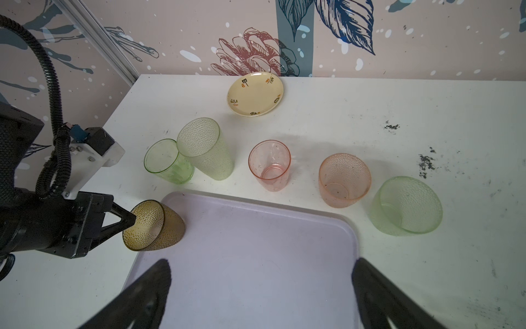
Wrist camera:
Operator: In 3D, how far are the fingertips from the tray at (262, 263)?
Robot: Measured at the fingertips, my distance to the tray is 24.2 centimetres.
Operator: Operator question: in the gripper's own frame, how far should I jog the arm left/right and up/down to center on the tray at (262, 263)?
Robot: The alignment correction needed for the tray at (262, 263) in the gripper's own frame is 0.1 centimetres to the left and 19.3 centimetres down.
